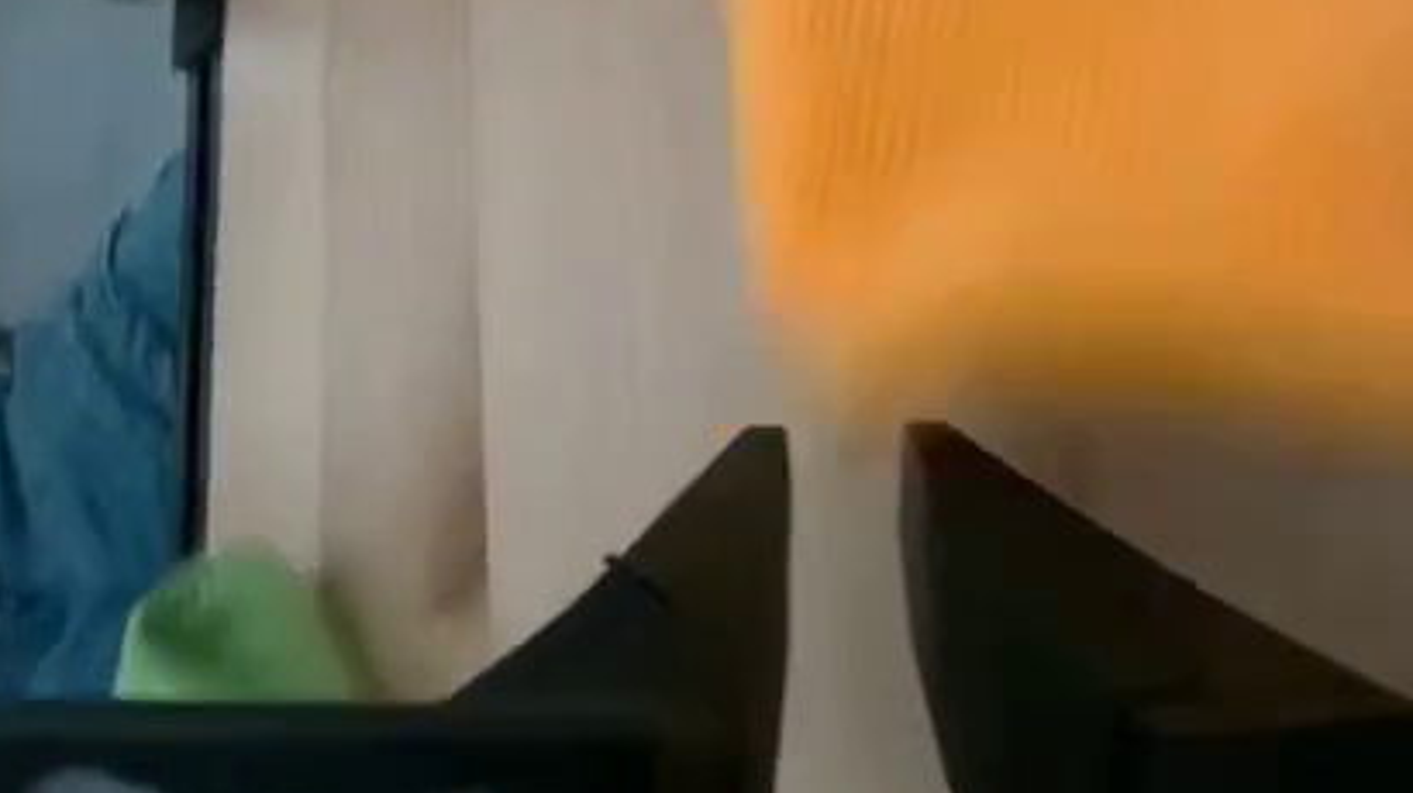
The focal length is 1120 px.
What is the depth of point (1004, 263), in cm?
11.1
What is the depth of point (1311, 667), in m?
0.061
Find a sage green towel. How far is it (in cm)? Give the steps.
Position in the image: (232, 639)
Endpoints: (129, 625), (339, 625)
Span in the image = 339 - 129 = 210 px
Actual span ≈ 3.1 cm
Distance from the camera = focal length * actual span / span in the image = 1120 * 3.1 / 210 = 16.5 cm
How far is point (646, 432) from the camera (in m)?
0.148
